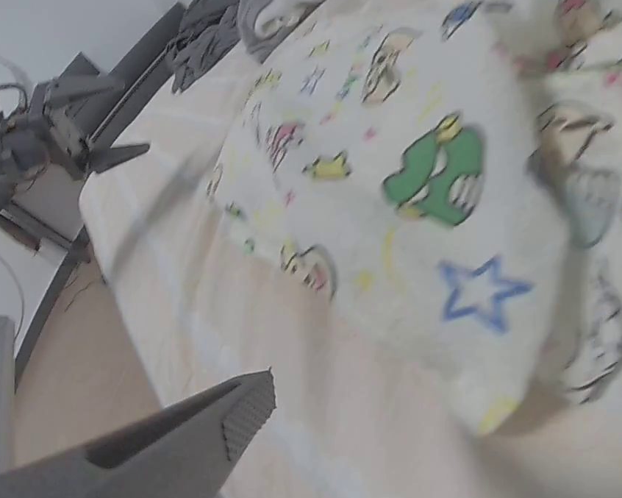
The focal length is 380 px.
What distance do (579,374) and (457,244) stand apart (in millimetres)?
62

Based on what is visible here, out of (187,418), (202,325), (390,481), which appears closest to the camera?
(187,418)

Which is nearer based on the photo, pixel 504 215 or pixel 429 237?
pixel 504 215

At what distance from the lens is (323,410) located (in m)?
0.175

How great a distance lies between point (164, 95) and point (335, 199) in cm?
91.1

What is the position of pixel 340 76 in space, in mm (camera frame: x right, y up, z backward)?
(14, 103, -218)

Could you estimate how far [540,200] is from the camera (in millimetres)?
102

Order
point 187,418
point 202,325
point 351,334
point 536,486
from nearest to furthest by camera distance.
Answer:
1. point 187,418
2. point 536,486
3. point 351,334
4. point 202,325

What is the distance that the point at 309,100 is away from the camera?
0.232m

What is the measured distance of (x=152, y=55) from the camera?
2.153 metres

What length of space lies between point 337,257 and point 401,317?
4.2 cm

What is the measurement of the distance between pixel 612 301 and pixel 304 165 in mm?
152

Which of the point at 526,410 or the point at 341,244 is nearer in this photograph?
the point at 526,410

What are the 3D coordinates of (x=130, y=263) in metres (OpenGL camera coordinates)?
(-0.210, -0.021, -0.450)

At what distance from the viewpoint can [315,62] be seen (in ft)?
0.852

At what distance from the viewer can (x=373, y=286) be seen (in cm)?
14.8

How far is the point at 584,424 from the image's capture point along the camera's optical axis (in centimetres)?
9.8

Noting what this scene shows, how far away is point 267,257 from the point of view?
0.796 ft

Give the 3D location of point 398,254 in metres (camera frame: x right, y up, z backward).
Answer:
(0.032, -0.003, -0.139)

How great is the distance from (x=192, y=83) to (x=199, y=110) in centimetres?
22.0

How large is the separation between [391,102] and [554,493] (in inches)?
6.70

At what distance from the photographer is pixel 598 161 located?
0.109 m
